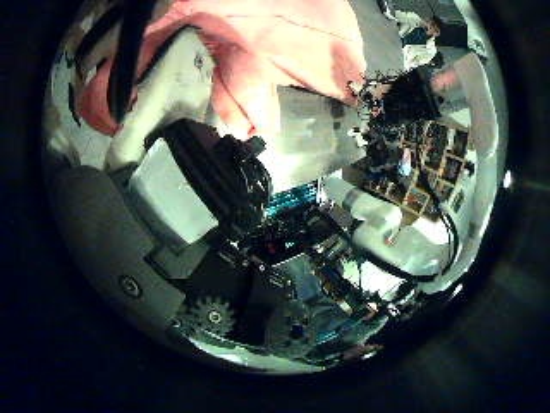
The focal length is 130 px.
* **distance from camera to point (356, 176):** 1815mm
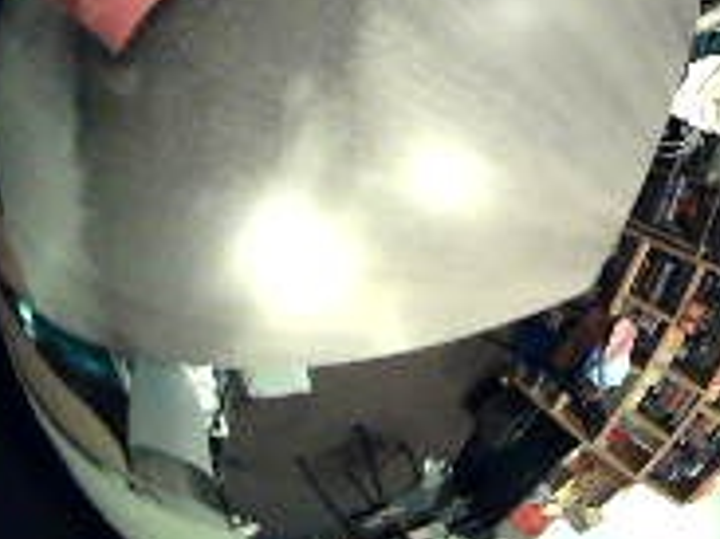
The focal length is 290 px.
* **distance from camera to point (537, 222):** 264mm
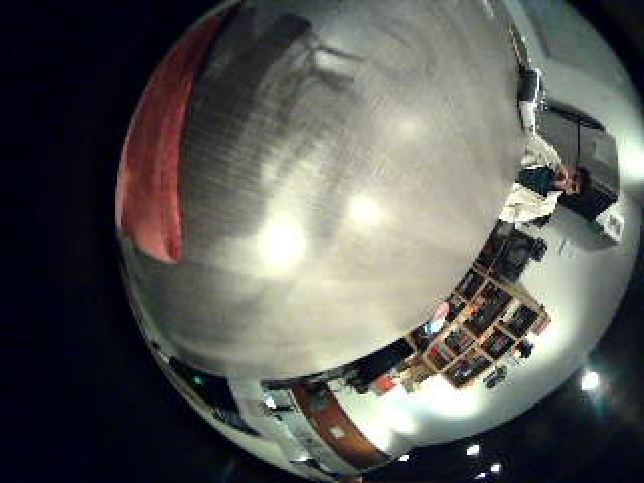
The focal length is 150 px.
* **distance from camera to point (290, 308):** 104mm
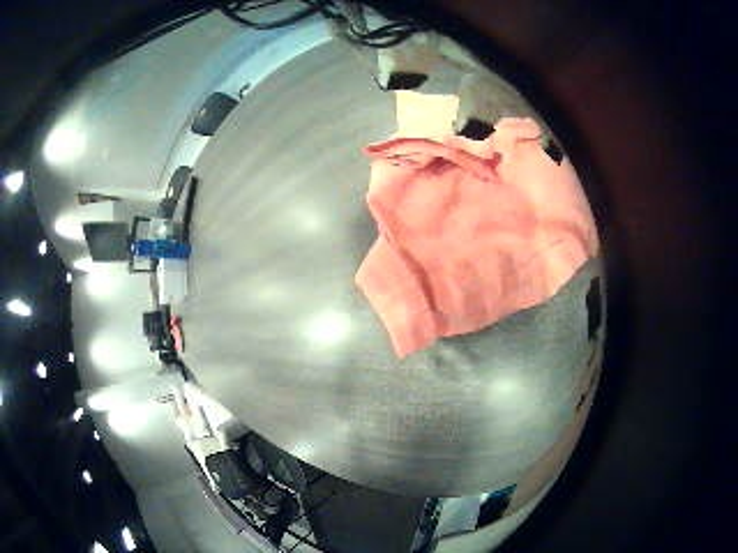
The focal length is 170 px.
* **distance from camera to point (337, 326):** 217mm
